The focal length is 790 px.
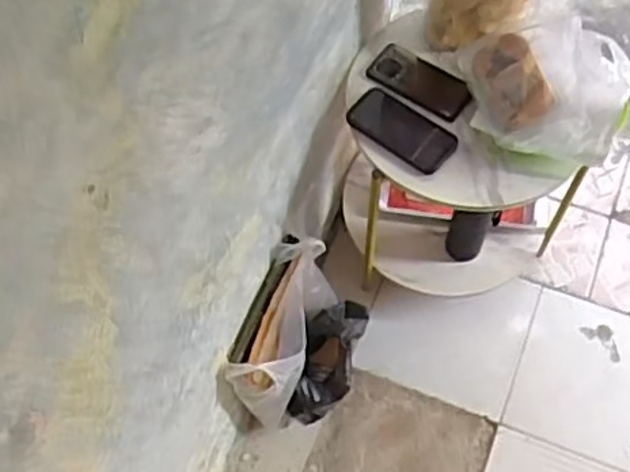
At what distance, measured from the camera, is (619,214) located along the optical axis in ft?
5.422

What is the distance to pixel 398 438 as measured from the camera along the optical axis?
1458mm

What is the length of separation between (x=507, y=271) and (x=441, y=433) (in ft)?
1.070

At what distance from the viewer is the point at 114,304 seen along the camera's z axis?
76.0 centimetres

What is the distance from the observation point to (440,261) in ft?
4.962

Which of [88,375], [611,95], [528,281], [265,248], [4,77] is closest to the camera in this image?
[4,77]

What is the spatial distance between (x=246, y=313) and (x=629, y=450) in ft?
2.496

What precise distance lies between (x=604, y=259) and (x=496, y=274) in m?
0.260

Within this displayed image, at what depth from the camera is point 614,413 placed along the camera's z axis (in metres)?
1.471

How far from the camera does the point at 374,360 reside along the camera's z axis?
4.899 feet

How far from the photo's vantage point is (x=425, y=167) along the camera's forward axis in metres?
1.209

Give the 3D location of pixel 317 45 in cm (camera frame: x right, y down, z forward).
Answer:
(0.3, -26.7, 111.2)

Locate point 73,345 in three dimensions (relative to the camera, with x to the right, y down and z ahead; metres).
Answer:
(-0.211, 0.096, 0.697)

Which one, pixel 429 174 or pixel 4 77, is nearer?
pixel 4 77

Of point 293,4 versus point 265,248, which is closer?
point 293,4

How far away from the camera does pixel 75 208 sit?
62.0 centimetres

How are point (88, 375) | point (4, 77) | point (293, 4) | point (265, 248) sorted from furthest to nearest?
point (265, 248)
point (293, 4)
point (88, 375)
point (4, 77)

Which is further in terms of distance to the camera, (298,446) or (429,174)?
(298,446)

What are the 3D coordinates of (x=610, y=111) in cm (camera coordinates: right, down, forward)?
(41.5, -17.5, 111.0)

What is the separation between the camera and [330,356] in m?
1.485

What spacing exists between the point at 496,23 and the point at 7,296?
3.058 feet

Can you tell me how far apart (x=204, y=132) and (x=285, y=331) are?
0.529 metres

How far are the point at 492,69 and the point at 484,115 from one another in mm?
70
